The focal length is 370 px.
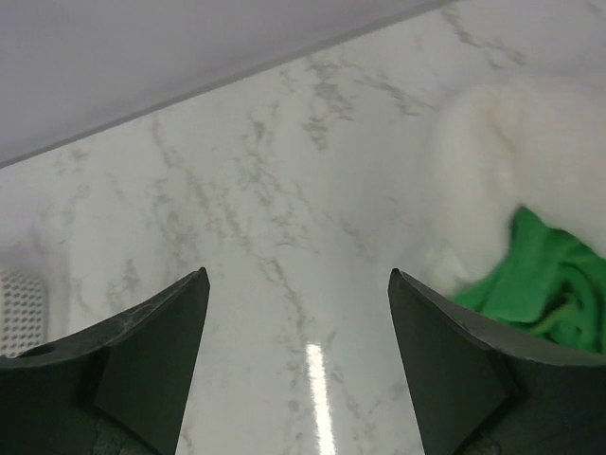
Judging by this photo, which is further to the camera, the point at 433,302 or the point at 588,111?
the point at 588,111

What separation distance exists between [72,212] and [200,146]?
254 mm

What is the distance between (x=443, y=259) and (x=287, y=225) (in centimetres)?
20.1

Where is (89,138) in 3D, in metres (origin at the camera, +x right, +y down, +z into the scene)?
(-0.351, -0.148, 0.608)

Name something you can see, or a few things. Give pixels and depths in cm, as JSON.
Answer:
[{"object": "green towel", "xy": [557, 284], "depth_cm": 27.2}]

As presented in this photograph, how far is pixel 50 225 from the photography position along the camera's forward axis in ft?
1.979

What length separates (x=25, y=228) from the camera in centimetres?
62.6

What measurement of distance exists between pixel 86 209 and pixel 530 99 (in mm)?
597

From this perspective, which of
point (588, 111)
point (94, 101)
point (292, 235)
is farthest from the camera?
point (94, 101)

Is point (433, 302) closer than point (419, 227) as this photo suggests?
Yes

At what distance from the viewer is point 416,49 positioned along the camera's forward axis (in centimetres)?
42.6

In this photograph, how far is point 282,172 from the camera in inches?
18.14

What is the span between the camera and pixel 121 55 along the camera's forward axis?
47.2 cm

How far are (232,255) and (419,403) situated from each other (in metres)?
0.372

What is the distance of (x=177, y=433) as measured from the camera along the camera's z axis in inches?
4.56

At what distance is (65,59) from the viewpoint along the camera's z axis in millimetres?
468

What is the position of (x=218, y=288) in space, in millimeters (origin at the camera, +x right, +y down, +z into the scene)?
(-104, 75, 463)

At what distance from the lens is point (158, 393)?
3.90 inches
